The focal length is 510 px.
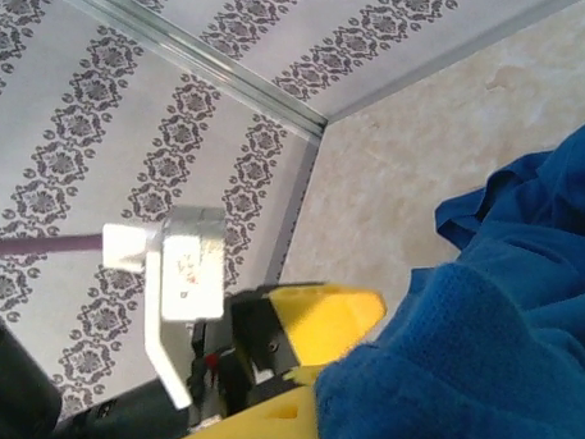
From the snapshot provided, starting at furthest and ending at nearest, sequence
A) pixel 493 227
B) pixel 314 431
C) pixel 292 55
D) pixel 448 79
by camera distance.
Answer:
pixel 292 55
pixel 448 79
pixel 493 227
pixel 314 431

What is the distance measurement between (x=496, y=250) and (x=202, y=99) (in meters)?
0.614

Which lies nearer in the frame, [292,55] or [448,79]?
[448,79]

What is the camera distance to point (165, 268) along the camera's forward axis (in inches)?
7.62

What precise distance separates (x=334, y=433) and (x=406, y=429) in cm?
1.0

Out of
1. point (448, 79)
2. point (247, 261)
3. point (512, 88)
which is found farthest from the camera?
point (247, 261)

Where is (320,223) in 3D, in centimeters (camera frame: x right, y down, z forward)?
(4.1, 0.6, 72.2)

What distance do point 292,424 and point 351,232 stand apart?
57.5 cm

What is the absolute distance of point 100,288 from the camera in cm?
71.1

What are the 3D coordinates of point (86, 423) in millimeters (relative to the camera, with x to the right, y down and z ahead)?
(-87, 86, 215)

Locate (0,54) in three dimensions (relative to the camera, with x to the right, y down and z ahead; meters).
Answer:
(-0.386, -0.219, 0.683)

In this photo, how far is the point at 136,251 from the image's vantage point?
0.208 m

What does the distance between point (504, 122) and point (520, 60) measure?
7.3cm

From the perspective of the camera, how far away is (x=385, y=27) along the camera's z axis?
2.117 feet

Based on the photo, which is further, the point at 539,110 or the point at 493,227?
the point at 539,110

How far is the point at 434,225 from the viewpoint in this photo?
0.512 m

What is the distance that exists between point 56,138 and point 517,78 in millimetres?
590

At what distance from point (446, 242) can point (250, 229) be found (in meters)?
0.411

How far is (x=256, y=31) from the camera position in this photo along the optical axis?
733 mm

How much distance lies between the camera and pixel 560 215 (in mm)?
336

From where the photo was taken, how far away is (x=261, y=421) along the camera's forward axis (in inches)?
2.99

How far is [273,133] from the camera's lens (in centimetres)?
87.9

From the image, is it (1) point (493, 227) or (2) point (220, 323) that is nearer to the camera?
(2) point (220, 323)
